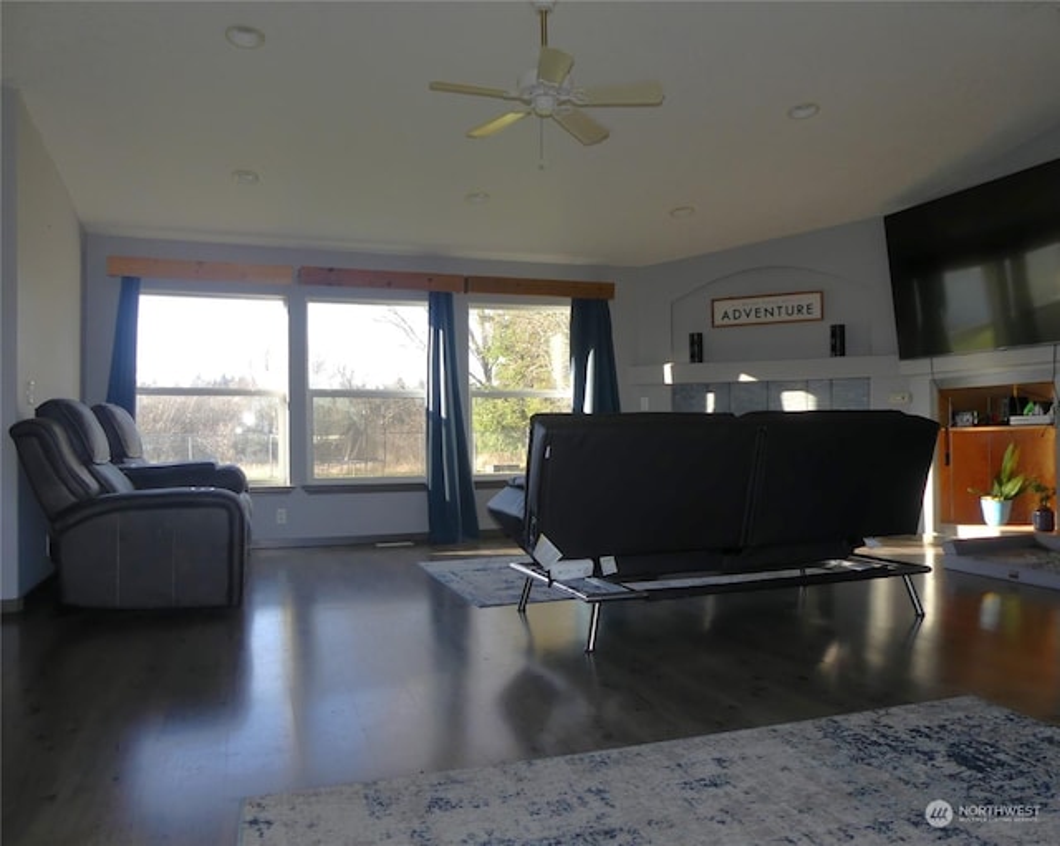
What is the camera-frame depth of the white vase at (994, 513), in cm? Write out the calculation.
Opposite edges: (980, 505), (1012, 505)
Physical span across the view ~ 24.7 cm
Apparent span = 1012 - 980 = 32 px
Focal length ~ 780 px
Distance from the camera = focal length * physical span / apparent span = 780 * 24.7 / 32 = 602.1 cm
